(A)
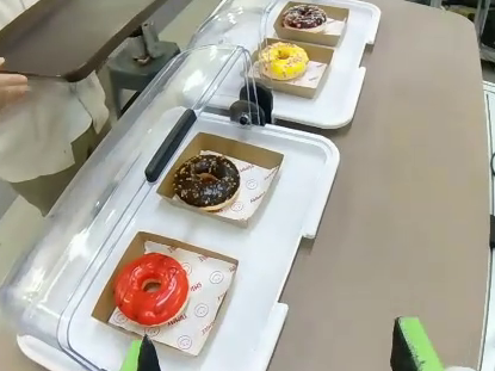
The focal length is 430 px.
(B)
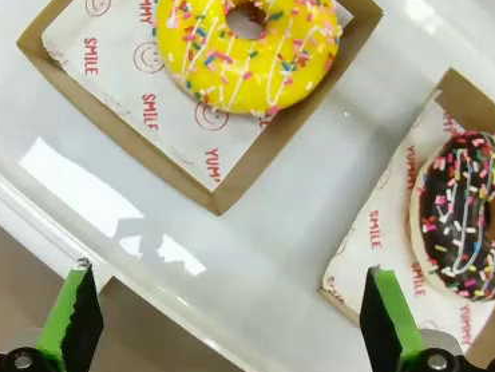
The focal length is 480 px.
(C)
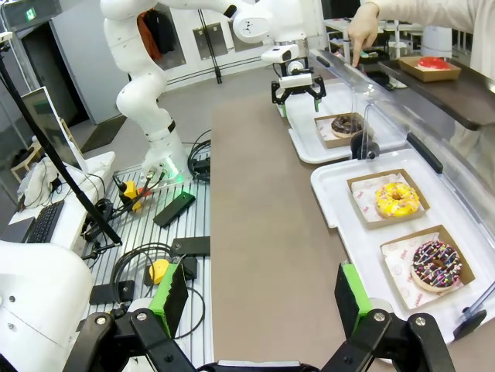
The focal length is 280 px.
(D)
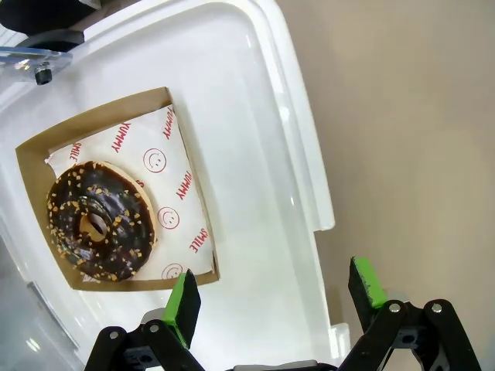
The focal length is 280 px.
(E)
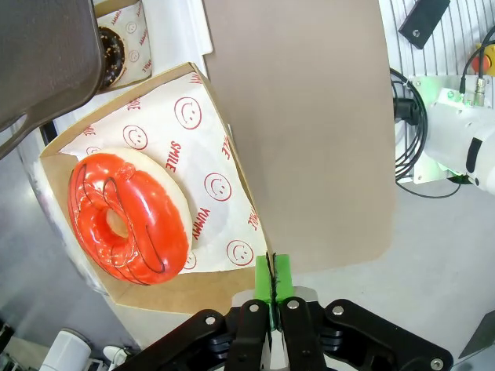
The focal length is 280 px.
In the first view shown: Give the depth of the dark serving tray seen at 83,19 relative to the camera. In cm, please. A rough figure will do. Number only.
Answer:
63
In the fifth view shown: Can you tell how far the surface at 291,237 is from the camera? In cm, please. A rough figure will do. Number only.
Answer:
49
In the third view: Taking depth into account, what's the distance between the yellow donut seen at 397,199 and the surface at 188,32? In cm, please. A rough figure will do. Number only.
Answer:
383
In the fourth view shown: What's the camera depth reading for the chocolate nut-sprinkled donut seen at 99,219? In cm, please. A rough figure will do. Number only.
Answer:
19
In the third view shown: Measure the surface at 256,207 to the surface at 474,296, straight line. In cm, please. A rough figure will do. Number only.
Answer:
49
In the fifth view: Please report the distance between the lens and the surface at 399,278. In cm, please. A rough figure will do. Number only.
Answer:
121
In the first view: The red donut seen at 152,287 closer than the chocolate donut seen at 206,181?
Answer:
Yes.
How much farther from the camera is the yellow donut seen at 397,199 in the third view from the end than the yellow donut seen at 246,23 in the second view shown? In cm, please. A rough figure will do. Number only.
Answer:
27
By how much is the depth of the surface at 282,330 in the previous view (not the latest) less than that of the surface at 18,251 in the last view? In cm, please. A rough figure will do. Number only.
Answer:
142
